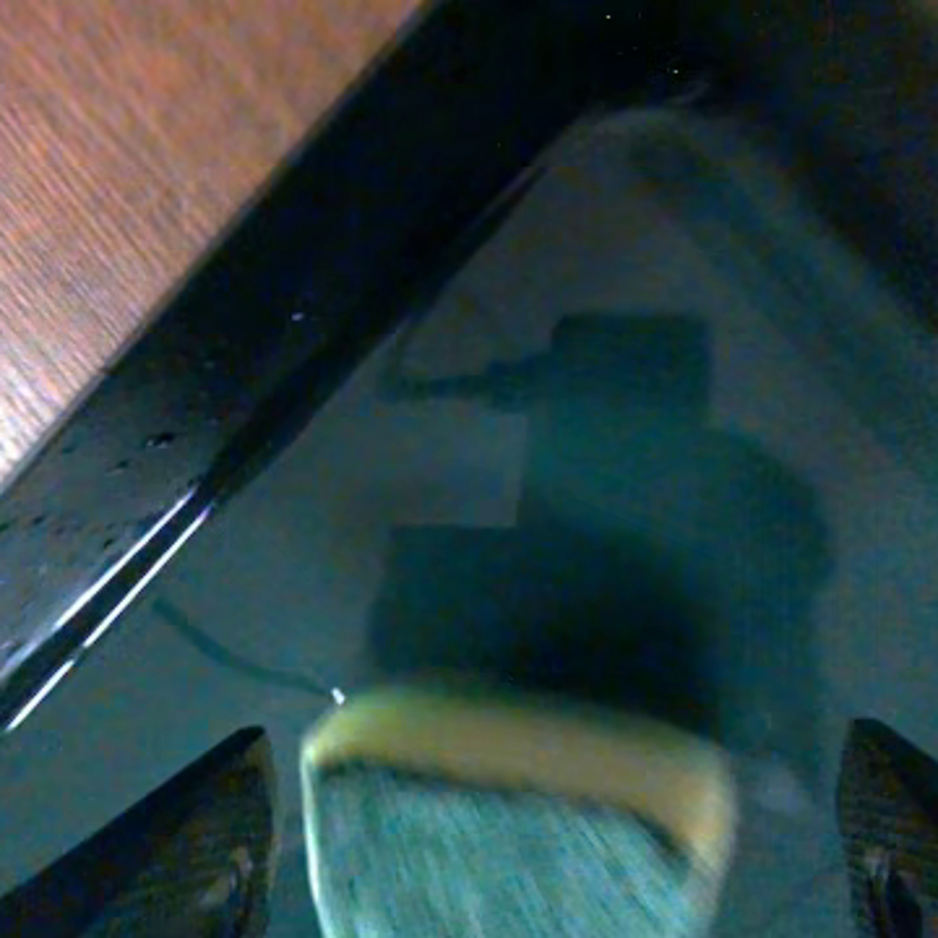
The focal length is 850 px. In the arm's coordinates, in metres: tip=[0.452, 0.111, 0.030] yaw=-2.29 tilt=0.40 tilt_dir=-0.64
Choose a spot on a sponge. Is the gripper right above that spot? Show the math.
Sponge: at (514, 822)
Spot straight below the gripper: (568, 674)
Offset right in the picture ≈ -0.007 m
Offset up in the picture ≈ -0.015 m
Picture right, in the arm's axes = (cos(yaw), sin(yaw)) = (cos(-2.29), sin(-2.29)) = (-0.659, -0.752)
Picture up, in the arm's axes = (-sin(yaw), cos(yaw)) = (0.752, -0.659)
Move = offset right × picture right + offset up × picture up = -0.007 × (-0.659, -0.752) + (-0.015) × (0.752, -0.659) = (-0.007, 0.015) m
New position = tip + move = (0.452, 0.111) + (-0.007, 0.015) = (0.445, 0.126) m
Length of the move = √((-0.007)² + 0.015²) = 0.017 m
Lined up (within 0.02 m)? 0.017 < 0.02, so yes
